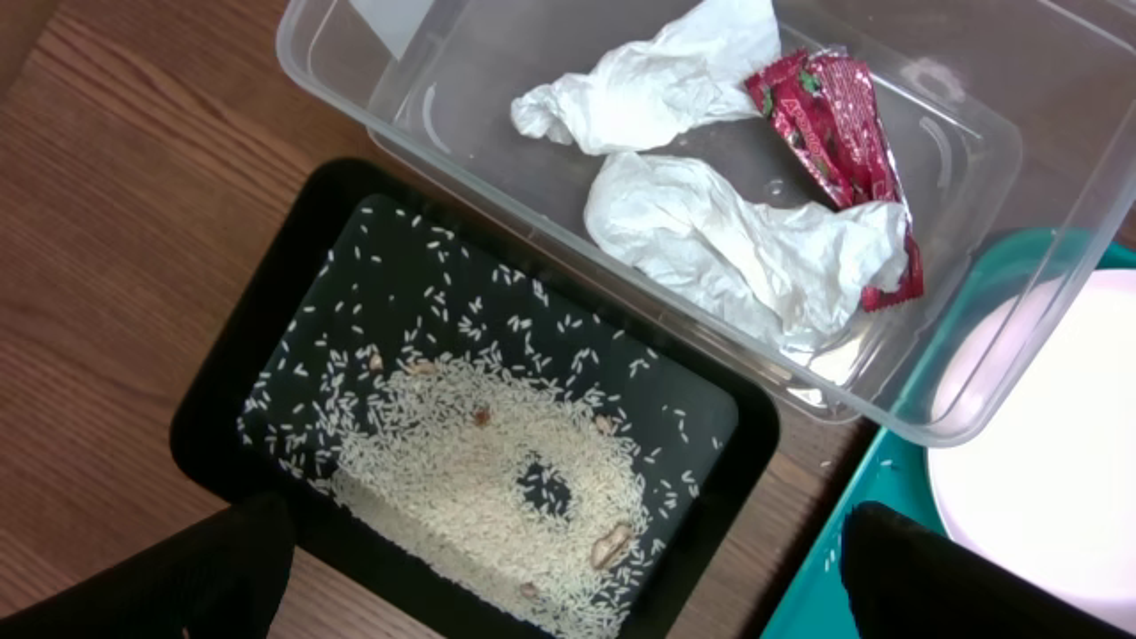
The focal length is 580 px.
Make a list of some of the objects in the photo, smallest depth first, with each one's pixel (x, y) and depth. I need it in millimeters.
- red candy wrapper: [824, 105]; 282 mm
- crumpled white tissue: [781, 277]; 286 mm
- crumpled white tissue: [639, 96]; 290 mm
- clear plastic container: [1000, 118]; 298 mm
- white plate: [1046, 490]; 303 mm
- teal tray: [891, 473]; 310 mm
- black tray: [206, 444]; 318 mm

